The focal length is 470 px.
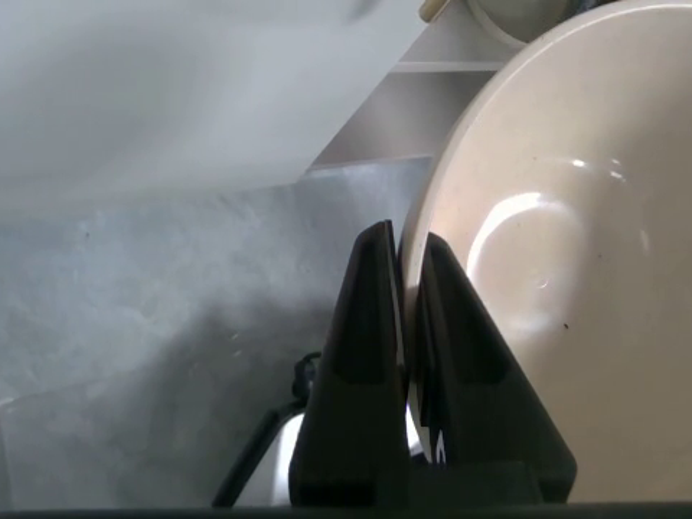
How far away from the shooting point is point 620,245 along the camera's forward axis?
0.164 m

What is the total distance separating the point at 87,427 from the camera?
2.186 feet

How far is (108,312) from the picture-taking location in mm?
685

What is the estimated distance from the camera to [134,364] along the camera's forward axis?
69.2 cm

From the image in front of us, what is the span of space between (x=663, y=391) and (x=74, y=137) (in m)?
0.428

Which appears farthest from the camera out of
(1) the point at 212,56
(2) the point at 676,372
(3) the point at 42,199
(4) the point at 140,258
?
(4) the point at 140,258

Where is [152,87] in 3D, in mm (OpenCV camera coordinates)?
(-135, -120, 332)

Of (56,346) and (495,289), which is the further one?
(56,346)

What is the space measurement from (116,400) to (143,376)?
0.047 m

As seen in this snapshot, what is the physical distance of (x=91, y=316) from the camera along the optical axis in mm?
676

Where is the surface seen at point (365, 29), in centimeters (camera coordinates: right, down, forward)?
(1.3, -15.2, 31.1)

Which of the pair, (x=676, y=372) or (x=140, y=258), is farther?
(x=140, y=258)

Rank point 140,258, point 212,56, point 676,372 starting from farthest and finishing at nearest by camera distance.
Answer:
1. point 140,258
2. point 212,56
3. point 676,372

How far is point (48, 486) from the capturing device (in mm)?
646

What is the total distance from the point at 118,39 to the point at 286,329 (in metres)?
0.562

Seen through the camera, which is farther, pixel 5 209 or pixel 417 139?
pixel 417 139

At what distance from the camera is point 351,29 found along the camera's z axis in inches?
12.09

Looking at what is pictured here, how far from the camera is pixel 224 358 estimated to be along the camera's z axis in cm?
73.9

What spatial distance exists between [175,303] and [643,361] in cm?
66.7

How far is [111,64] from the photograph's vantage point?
294mm

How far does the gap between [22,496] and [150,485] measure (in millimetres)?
157

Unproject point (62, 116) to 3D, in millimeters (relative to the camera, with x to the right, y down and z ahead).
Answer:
(-205, -104, 348)

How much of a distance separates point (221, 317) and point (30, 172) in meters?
0.357
